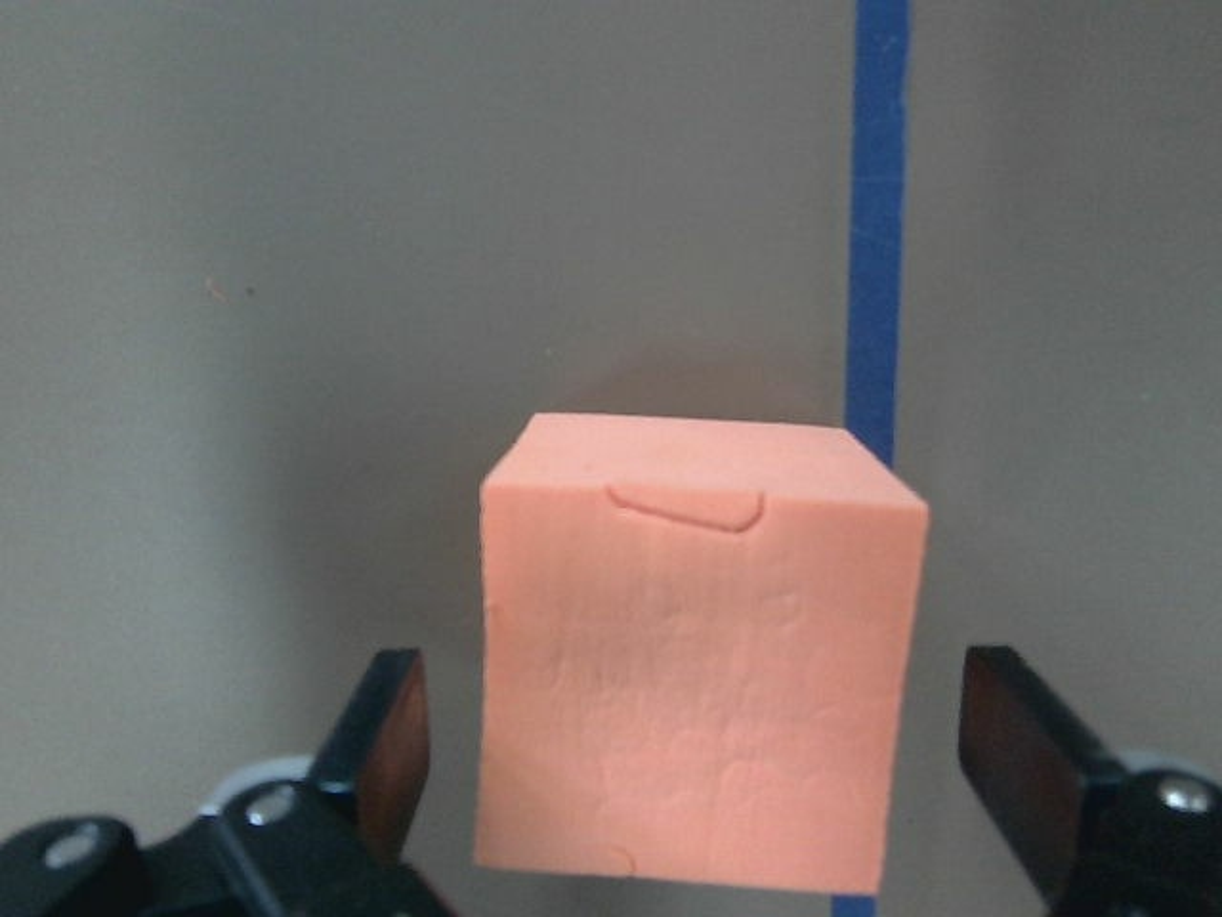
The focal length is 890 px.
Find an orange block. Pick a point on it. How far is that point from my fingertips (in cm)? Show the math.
Where the fingertips would meet: at (690, 672), depth ≈ 15.9 cm
Orange block: at (701, 583), depth ≈ 12.1 cm
Ahead = object depth - fingertip depth = 12.1 - 15.9 = -3.8 cm
Right of the fingertips ≈ -0.1 cm
Down from the fingertips ≈ -2.1 cm
Total distance = √(ahead² + right² + down²) = √((-3.8)² + (-0.1)² + (-2.1)²) = 4.3 cm
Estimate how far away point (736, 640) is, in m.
0.122
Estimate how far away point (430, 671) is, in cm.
19.0
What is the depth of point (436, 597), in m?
0.186
